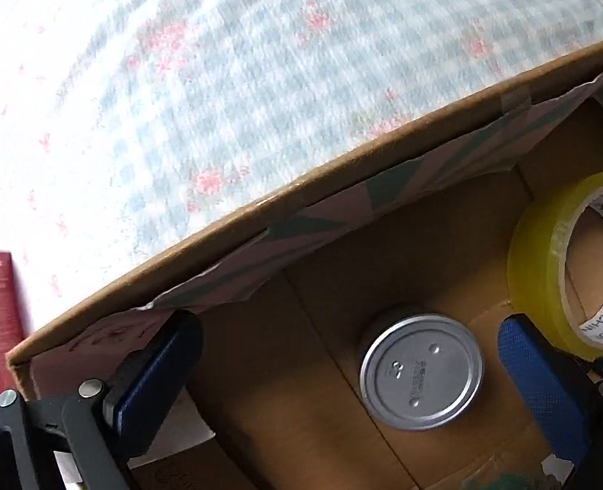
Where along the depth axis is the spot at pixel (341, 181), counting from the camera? Around 0.078 m.
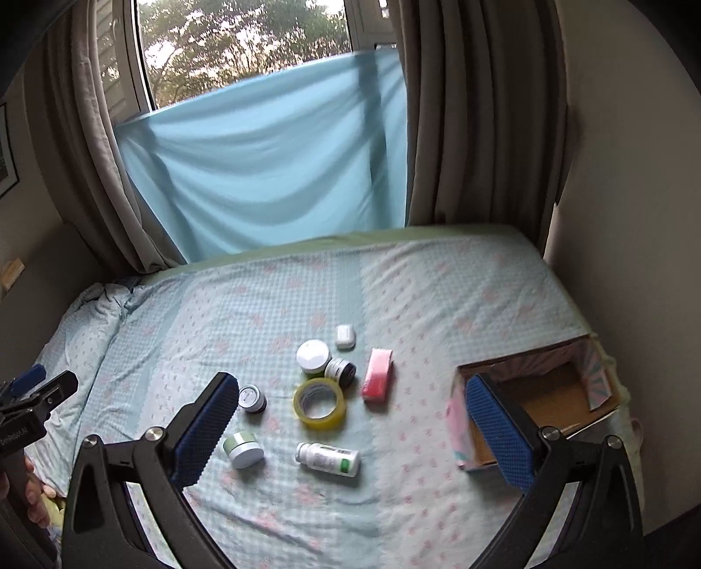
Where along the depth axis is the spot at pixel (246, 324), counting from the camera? Around 0.682 m.
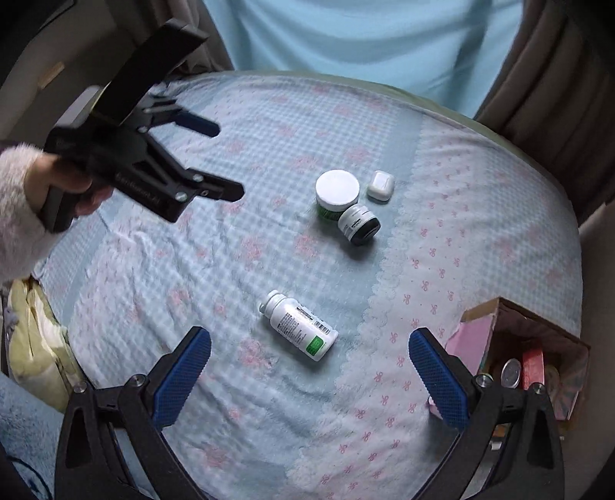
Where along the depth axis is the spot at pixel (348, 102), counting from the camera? Around 0.496 m.
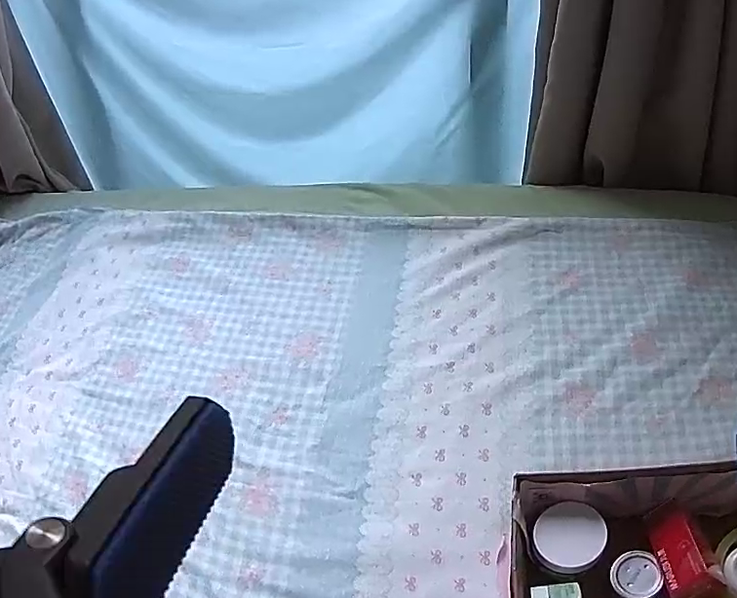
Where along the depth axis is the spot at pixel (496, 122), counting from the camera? Around 1.151 m.
